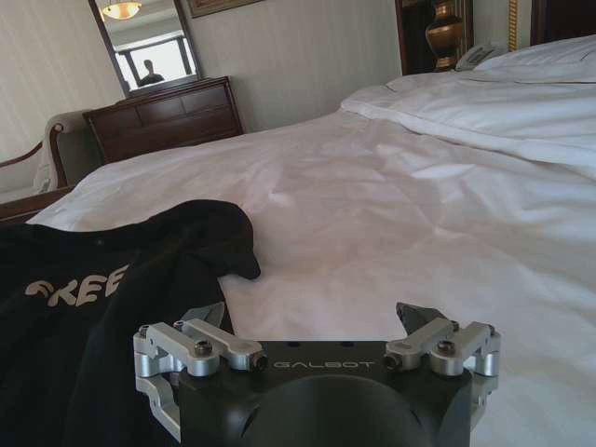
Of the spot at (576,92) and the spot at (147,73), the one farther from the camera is the spot at (147,73).
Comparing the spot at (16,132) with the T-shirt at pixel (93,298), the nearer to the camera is the T-shirt at pixel (93,298).
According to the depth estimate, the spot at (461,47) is 2.13m from the camera.
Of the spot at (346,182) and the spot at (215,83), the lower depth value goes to the spot at (346,182).
